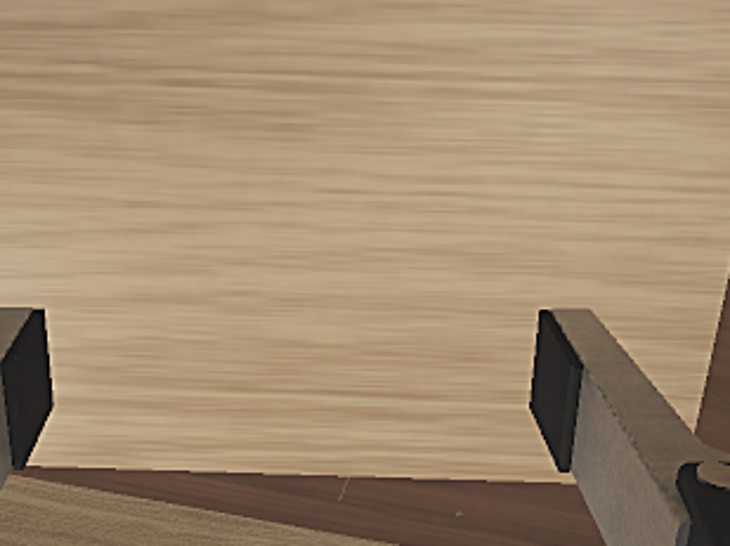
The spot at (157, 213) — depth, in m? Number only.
0.269

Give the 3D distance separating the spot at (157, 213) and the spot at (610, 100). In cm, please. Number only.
13.7

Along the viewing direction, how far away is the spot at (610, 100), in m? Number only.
0.260

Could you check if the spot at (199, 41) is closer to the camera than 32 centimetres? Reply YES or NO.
YES

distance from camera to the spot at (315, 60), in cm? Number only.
25.1

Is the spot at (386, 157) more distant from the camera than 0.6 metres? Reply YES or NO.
NO

